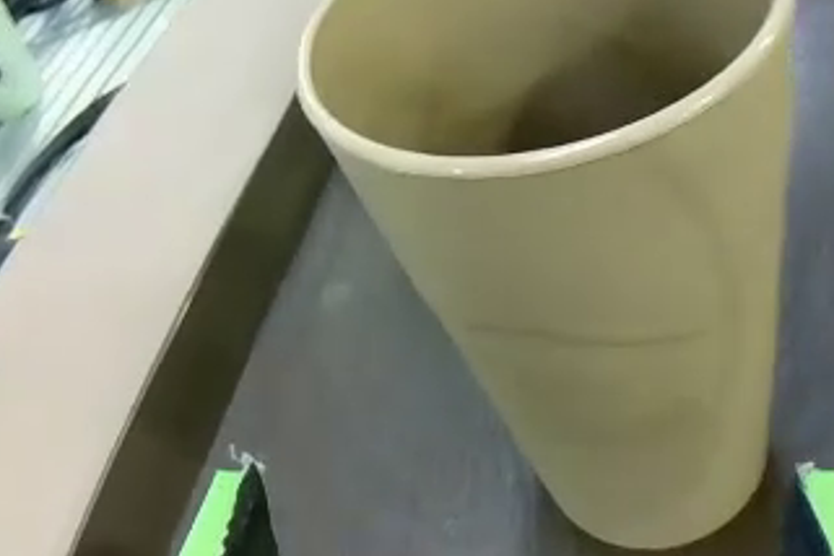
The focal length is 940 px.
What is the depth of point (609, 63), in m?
0.210
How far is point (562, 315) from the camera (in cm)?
15.6
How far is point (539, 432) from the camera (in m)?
0.202
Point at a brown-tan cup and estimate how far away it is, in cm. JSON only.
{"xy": [546, 79], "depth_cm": 21.3}
